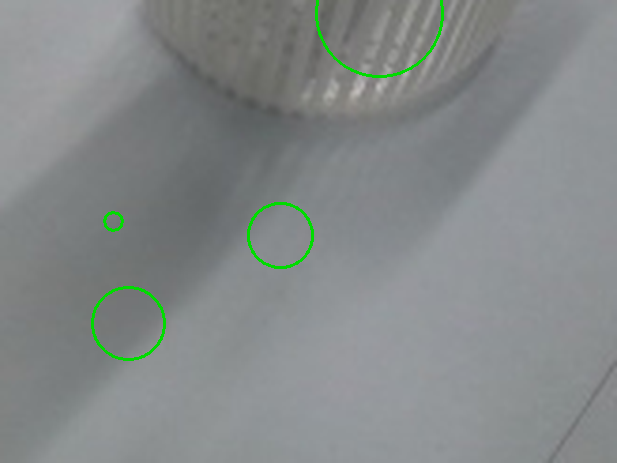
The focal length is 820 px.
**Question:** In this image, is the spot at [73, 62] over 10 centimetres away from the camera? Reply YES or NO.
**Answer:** YES

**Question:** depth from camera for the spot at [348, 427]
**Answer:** 20.1 centimetres

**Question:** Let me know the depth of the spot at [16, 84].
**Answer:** 22.8 centimetres

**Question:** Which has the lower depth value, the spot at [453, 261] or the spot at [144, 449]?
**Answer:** the spot at [144, 449]

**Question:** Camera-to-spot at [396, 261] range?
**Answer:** 22.5 centimetres

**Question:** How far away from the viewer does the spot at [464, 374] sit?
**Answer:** 21.3 centimetres

